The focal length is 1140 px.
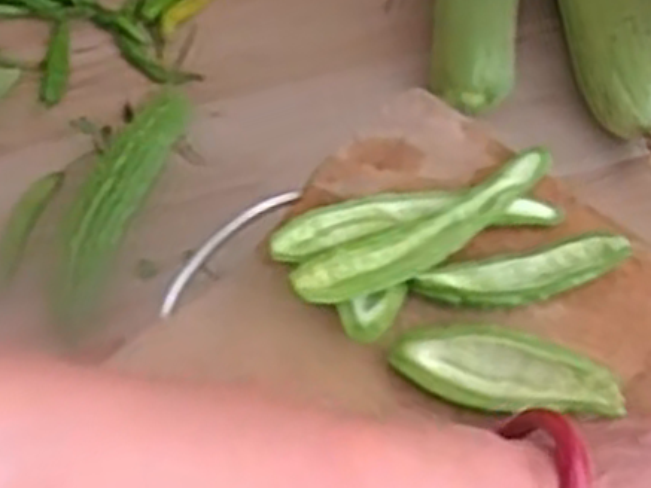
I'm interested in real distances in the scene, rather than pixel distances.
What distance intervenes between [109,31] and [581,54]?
1.274 feet

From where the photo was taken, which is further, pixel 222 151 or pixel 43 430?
pixel 222 151

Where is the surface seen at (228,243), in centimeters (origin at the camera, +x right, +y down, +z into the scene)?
(-5.0, 0.0, 60.2)

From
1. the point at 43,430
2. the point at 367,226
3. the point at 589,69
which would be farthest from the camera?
the point at 589,69

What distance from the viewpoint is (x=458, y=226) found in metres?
0.567

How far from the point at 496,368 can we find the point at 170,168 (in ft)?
1.401

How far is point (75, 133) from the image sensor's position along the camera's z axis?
35.59 inches

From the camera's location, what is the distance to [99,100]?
926 millimetres

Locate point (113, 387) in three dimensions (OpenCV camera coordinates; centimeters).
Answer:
(-6.0, 4.1, 33.2)

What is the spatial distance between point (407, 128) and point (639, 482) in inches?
10.30

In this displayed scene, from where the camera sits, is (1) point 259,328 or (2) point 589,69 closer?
(1) point 259,328

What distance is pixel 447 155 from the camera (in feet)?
2.034

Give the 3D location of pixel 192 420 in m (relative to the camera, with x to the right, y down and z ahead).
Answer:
(-0.039, 0.052, 0.338)

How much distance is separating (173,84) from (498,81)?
262 millimetres

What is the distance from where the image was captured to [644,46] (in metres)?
0.856

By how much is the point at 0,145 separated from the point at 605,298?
52.2 centimetres

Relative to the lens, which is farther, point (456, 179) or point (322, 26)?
point (322, 26)

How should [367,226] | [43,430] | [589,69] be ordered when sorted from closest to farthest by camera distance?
[43,430], [367,226], [589,69]

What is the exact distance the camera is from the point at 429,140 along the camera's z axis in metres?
0.627

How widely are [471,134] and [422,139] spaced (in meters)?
0.028

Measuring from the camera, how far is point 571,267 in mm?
569

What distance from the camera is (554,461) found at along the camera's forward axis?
1.438 feet

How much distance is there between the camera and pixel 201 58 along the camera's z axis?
95.0 cm
